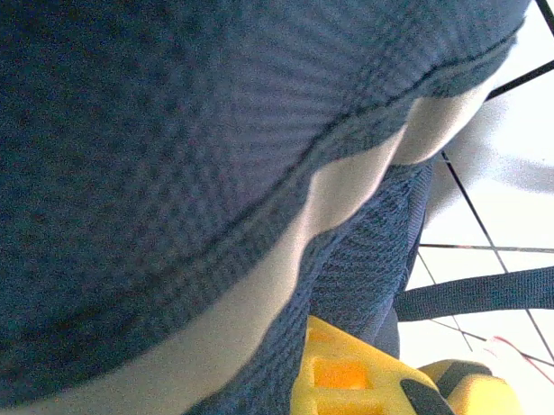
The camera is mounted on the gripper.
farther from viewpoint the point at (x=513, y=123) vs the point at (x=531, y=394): The point at (x=531, y=394)
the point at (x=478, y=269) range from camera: 282 millimetres
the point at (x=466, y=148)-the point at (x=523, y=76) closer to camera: The point at (x=523, y=76)
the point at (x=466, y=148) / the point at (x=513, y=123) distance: 40 millimetres
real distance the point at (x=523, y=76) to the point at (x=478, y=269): 161 millimetres
